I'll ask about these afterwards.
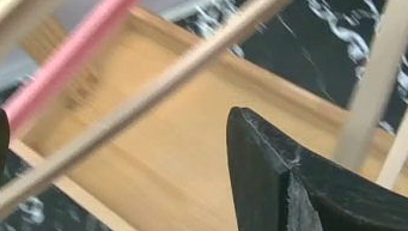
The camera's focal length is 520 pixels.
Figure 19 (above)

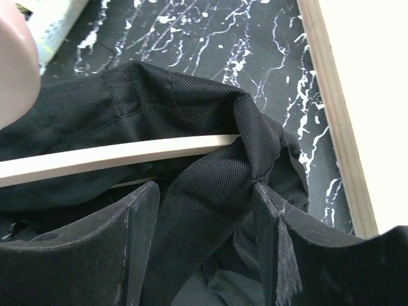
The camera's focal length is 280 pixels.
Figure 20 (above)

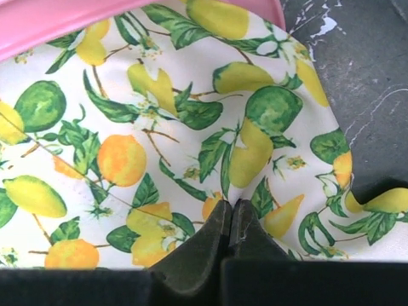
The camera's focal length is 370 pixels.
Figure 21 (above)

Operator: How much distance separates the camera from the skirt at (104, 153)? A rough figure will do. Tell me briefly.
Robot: The skirt at (104, 153) sits 166 mm from the camera.
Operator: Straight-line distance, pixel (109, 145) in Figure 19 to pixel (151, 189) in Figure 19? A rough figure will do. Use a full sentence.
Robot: distance from pixel (109, 145) in Figure 19 to pixel (151, 189) in Figure 19 is roughly 79 mm
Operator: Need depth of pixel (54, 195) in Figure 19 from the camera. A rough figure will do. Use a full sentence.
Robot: The picture puts pixel (54, 195) in Figure 19 at a depth of 632 mm.
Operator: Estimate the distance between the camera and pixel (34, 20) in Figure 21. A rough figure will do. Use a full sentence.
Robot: From the look of it, pixel (34, 20) in Figure 21 is 122 mm from the camera.
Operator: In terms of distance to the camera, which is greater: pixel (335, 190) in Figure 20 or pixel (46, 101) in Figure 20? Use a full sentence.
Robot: In terms of distance to the camera, between pixel (335, 190) in Figure 20 and pixel (46, 101) in Figure 20 the larger belongs to pixel (335, 190) in Figure 20.
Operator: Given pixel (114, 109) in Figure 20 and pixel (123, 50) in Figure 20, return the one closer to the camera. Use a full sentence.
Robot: In the comparison between pixel (114, 109) in Figure 20 and pixel (123, 50) in Figure 20, the closer to the camera is pixel (114, 109) in Figure 20.
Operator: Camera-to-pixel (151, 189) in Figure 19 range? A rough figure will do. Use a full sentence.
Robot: The distance between the camera and pixel (151, 189) in Figure 19 comes out to 609 mm.
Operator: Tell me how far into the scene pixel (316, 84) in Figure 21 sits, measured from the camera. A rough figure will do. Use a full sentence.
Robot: The distance between the lens and pixel (316, 84) in Figure 21 is 148 mm.
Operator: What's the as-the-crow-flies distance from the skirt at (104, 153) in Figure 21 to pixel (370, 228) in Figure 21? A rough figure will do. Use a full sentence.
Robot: Measured in 3D, the distance from the skirt at (104, 153) in Figure 21 to pixel (370, 228) in Figure 21 is 121 mm.
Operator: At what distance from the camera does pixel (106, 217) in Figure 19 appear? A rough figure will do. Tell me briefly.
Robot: Pixel (106, 217) in Figure 19 sits 558 mm from the camera.
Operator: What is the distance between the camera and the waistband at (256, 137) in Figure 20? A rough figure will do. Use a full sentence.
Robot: The z-distance from the camera to the waistband at (256, 137) in Figure 20 is 148 mm.
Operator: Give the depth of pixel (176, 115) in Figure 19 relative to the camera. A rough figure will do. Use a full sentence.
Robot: Along the camera's viewing axis, pixel (176, 115) in Figure 19 is 637 mm out.
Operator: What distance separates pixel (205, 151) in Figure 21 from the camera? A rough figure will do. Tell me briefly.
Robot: Pixel (205, 151) in Figure 21 is at a depth of 160 mm.
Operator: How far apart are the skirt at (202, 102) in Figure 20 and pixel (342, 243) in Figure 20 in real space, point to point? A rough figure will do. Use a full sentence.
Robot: The distance from the skirt at (202, 102) in Figure 20 to pixel (342, 243) in Figure 20 is 105 mm.
